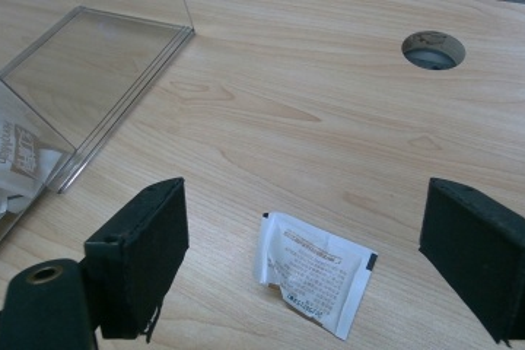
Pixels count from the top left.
Is the thin white sachet near <309, 261> small enough across to fit a 6 inches opening? Reply YES or NO.
YES
Say the depth of the thin white sachet near <309, 261>.
6.8 inches
